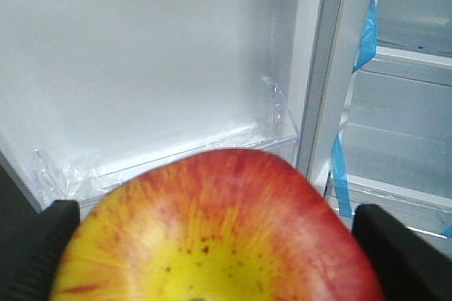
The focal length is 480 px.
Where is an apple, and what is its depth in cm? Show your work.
Pixel: (214, 261)
Opposite edges: (62, 257), (365, 257)
Size in the image = 365 - 62 = 303 px
Physical size ~ 5.9 cm
Distance = focal length * physical size / size in the image = 480 * 5.9 / 303 = 9.3 cm
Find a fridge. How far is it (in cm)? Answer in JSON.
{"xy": [110, 39], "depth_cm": 43.9}
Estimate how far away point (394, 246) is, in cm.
9.1
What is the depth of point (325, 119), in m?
0.748
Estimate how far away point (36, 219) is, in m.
0.102
